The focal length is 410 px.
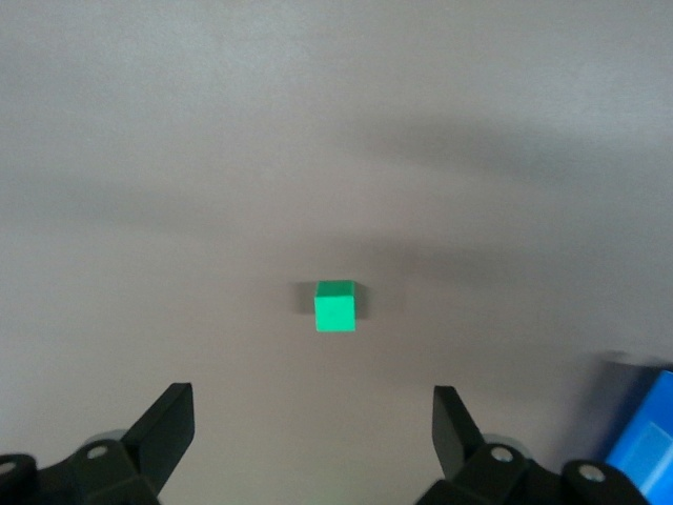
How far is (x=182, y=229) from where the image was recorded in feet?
1.235

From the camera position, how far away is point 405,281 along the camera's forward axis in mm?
385

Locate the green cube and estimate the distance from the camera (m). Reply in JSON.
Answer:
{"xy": [334, 306], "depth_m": 0.364}

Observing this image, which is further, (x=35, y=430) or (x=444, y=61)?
(x=35, y=430)

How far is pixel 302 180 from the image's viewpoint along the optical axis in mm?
355

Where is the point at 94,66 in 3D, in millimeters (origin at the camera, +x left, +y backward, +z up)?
(199, -327, 154)

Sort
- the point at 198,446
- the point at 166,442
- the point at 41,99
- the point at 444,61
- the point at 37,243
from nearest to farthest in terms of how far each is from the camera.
the point at 166,442 < the point at 444,61 < the point at 41,99 < the point at 37,243 < the point at 198,446

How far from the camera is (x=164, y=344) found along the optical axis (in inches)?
16.79

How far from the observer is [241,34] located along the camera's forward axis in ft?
1.023

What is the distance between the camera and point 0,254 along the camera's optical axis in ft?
1.300

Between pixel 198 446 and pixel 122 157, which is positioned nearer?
pixel 122 157

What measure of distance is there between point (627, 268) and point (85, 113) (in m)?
0.495

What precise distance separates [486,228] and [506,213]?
0.021 m

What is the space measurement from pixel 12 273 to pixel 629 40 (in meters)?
0.579

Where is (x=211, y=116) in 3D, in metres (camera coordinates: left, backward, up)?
(0.106, -0.337, 0.117)

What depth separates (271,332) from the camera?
0.415 meters

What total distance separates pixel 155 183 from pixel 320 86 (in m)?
0.169

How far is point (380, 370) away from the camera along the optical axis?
42.5cm
